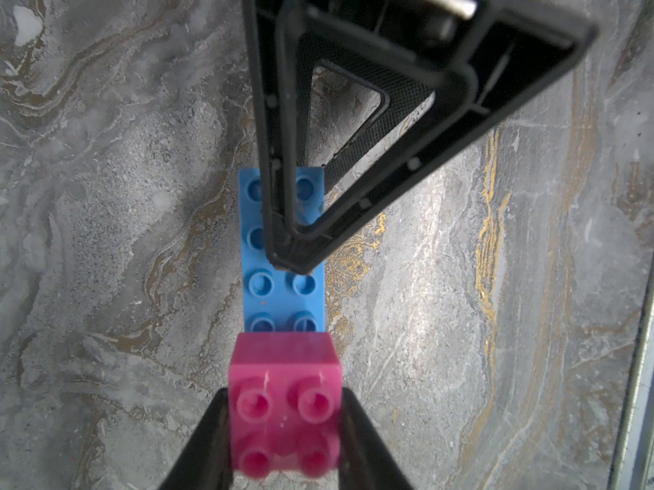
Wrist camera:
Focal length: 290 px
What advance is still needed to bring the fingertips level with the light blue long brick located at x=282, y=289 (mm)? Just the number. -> 24
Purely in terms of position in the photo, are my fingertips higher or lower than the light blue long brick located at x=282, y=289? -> lower
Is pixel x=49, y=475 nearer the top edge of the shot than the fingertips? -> no
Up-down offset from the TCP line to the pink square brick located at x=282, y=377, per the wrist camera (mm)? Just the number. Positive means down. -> -23
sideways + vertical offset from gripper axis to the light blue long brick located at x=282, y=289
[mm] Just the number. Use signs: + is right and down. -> -2, -27
